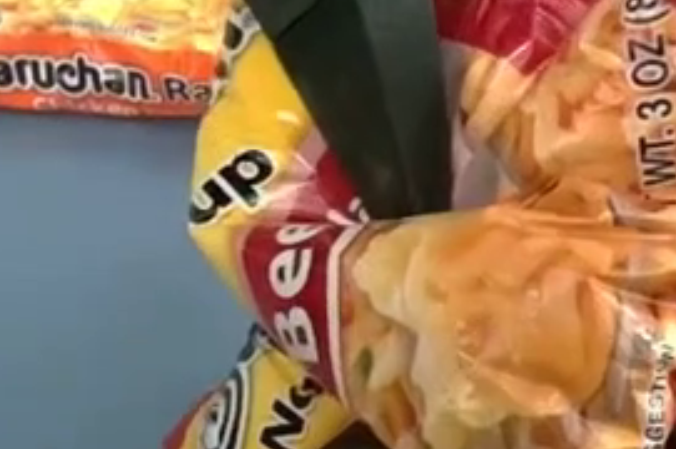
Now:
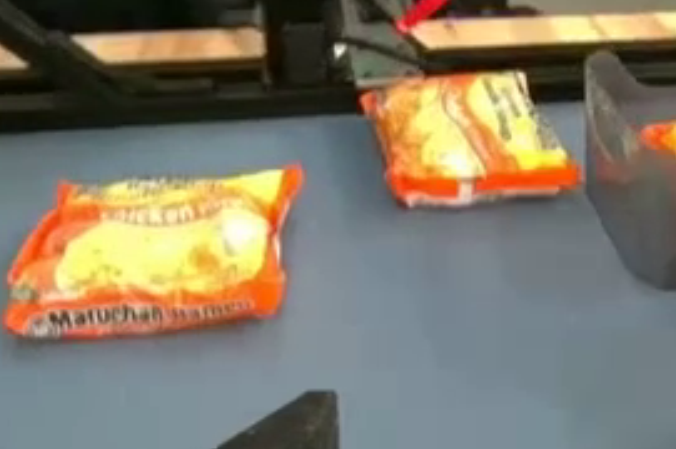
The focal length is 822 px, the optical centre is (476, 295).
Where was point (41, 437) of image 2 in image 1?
out of view
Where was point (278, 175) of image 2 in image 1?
out of view
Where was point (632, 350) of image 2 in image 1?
out of view
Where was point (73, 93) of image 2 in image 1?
out of view
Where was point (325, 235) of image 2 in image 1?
hidden
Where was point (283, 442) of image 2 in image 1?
on the gripper
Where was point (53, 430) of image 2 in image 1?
out of view
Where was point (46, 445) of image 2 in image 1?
out of view
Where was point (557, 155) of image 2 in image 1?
out of view
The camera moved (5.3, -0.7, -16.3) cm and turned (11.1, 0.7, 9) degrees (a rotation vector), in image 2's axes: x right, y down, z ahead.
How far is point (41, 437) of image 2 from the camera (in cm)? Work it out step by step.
Match in image 1: out of view, so can't triangulate
Depth ≈ 33.9 cm
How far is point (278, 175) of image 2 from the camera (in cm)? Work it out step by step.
Match in image 1: out of view, so can't triangulate
Depth ≈ 46.1 cm
